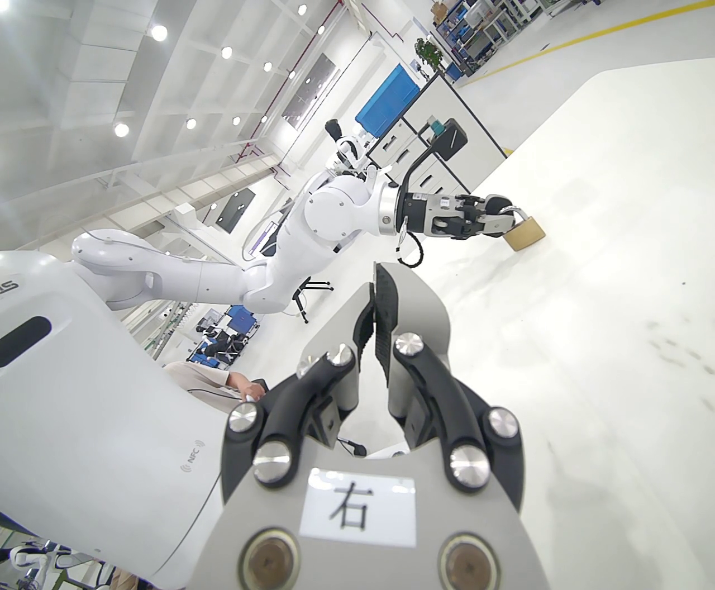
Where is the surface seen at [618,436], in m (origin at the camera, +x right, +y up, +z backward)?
(0.181, -0.106, -0.176)

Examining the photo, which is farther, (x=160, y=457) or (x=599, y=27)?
(x=599, y=27)

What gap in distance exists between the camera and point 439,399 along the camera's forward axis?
0.234 ft

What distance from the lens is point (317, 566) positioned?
1.73 inches

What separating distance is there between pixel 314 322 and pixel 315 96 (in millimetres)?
4803

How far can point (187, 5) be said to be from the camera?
2.58 meters

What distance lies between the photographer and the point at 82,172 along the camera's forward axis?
298.5cm

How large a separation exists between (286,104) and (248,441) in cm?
662.2

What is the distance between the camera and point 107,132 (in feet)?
9.62

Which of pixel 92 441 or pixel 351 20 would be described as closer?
pixel 92 441

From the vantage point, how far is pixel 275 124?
215.10 inches

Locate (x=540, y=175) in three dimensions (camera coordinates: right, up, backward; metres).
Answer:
(0.298, 0.181, -0.433)

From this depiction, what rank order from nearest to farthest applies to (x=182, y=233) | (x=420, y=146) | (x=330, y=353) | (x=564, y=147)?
(x=330, y=353)
(x=564, y=147)
(x=420, y=146)
(x=182, y=233)

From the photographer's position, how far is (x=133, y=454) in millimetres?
286

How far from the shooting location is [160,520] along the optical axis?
277mm

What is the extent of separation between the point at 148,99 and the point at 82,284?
13.660 feet

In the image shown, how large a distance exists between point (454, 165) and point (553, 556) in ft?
6.73

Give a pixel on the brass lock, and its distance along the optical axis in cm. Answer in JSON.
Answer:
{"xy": [525, 233], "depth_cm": 35.5}
